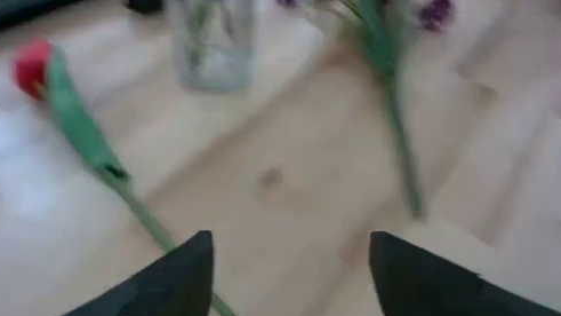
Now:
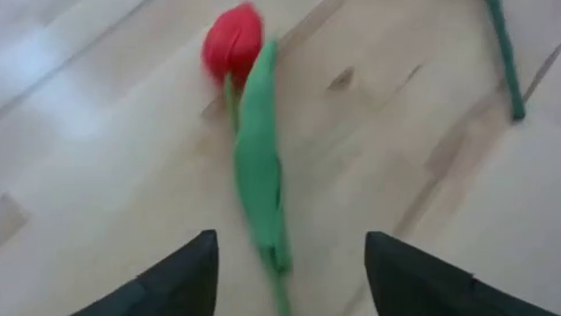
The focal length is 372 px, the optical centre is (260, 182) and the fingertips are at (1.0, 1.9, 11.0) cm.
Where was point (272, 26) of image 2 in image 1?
[211, 126]
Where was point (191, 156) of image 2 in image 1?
[123, 240]
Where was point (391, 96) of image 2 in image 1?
[309, 194]
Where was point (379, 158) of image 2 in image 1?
[297, 247]
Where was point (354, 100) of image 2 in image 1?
[277, 196]
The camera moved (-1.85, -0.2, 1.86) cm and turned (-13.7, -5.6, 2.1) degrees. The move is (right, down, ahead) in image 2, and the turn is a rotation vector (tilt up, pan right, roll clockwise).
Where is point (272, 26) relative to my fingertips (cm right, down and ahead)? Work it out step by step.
In image 1: (211, 126)
Lens distortion: small
Corrected for the turn = (211, 126) rotated by (13.7, 5.6, -2.1) degrees = (242, 32)
Disparity in x = 242 − 272 = -30 px
Pixels from centre = 242 − 260 = -18 px
Depth = (focal length × move right − pixels from centre × move ahead) ÷ disparity = (372 × (-1.85) − (-18) × 1.86) ÷ (-30) = (-688.2 − (-33.48)) ÷ (-30) = -654.72 ÷ (-30) = 21.8 cm
Right of the camera = (x − centre x) × depth ÷ focal length = (272 − 260) × 21.8 ÷ 372 = 0.7 cm
Down from the camera = (y − centre y) × depth ÷ focal length = (26 − 182) × 21.8 ÷ 372 = -9.1 cm
Offset = (right, down, depth) − fingertips = (0.7, -9.1, 21.8) − (1.0, 1.9, 11.0) = (-0.3, -11.0, 10.8) cm
Is that point where the fingertips would close? no
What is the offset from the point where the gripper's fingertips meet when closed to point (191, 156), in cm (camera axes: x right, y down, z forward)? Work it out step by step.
In image 1: (123, 240)
Lens distortion: small
Corrected for the turn = (123, 240) rotated by (13.7, 5.6, -2.1) degrees = (165, 154)
Disparity in x = 165 − 191 = -26 px
Pixels from centre = 165 − 260 = -95 px
Depth = (focal length × move right − pixels from centre × move ahead) ÷ disparity = (372 × (-1.85) − (-95) × 1.86) ÷ (-26) = (-688.2 − (-176.7)) ÷ (-26) = -511.5 ÷ (-26) = 19.7 cm
Right of the camera = (x − centre x) × depth ÷ focal length = (191 − 260) × 19.7 ÷ 372 = -3.7 cm
Down from the camera = (y − centre y) × depth ÷ focal length = (156 − 182) × 19.7 ÷ 372 = -1.4 cm
Offset = (right, down, depth) − fingertips = (-3.7, -1.4, 19.7) − (1.0, 1.9, 11.0) = (-4.7, -3.3, 8.7) cm
Is that point where the fingertips would close? no
